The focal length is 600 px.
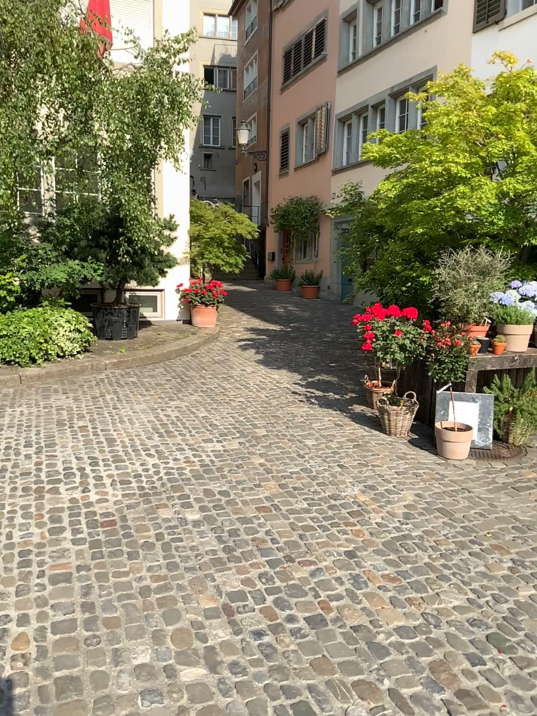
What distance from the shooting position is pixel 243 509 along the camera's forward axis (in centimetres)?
352

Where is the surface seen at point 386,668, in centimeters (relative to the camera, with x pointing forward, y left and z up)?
(222, -43, -117)

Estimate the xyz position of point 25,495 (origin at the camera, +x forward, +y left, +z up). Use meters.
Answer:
(3.57, 1.47, -0.83)

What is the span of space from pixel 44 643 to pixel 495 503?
108 inches

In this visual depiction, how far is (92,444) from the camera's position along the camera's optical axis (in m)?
4.51

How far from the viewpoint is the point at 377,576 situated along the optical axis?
286cm

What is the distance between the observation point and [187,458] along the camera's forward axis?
4.32 meters

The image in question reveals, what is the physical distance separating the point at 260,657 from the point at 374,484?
1.93 metres

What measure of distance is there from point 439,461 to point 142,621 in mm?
2769

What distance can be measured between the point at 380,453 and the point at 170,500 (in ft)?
6.01

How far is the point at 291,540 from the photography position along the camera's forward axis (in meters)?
3.17

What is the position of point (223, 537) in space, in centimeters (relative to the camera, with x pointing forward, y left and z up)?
(316, 24, -96)

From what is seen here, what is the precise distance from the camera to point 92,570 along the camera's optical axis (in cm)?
277

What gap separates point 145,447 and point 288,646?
8.04 ft

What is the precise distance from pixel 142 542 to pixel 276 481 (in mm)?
1168

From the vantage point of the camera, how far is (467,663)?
2.28 m

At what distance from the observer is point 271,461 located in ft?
14.3

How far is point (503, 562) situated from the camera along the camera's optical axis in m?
3.06
